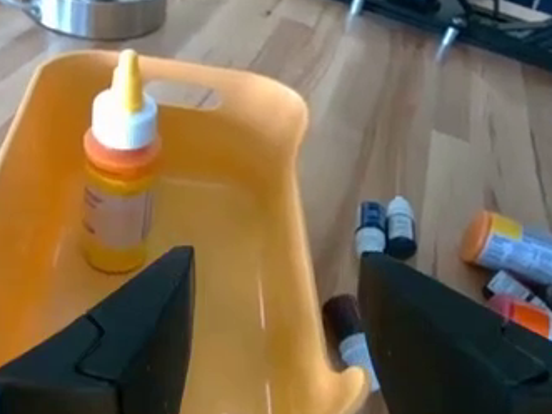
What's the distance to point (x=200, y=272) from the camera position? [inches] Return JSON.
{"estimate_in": 11.6}
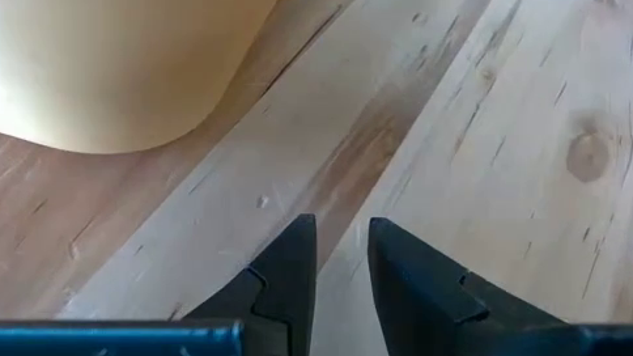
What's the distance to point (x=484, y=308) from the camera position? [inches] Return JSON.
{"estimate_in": 2.5}
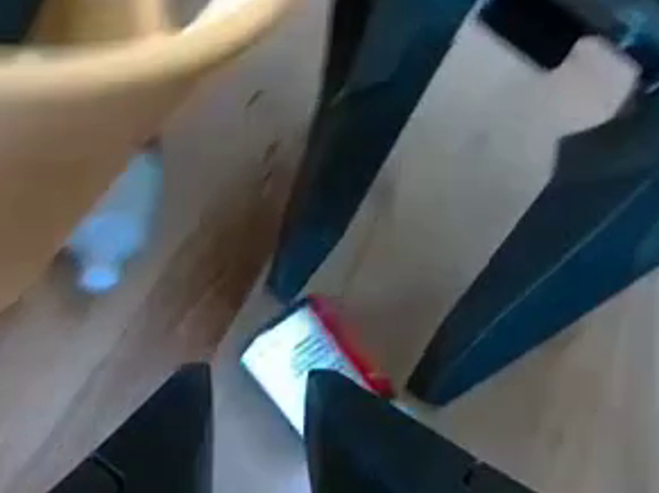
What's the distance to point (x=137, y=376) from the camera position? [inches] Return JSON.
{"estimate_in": 4.9}
